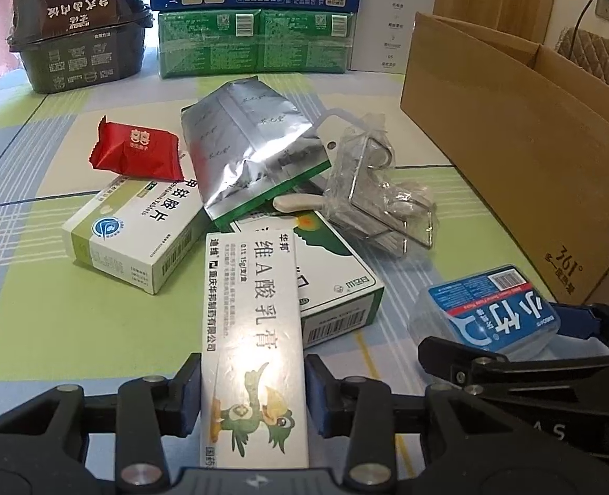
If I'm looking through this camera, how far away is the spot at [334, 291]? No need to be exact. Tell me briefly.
The spot at [334, 291] sits about 19 cm away.

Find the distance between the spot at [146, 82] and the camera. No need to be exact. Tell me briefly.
The camera is 45 cm from the spot at [146, 82].

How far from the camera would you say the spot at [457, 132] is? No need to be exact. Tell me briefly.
It's about 35 cm away.

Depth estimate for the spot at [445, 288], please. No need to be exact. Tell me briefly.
Maybe 20 cm.

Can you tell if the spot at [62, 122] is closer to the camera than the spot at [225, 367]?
no

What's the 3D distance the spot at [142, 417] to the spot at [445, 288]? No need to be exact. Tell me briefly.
Roughly 17 cm in a straight line.

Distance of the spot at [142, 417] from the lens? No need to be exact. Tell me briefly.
Approximately 7 cm.

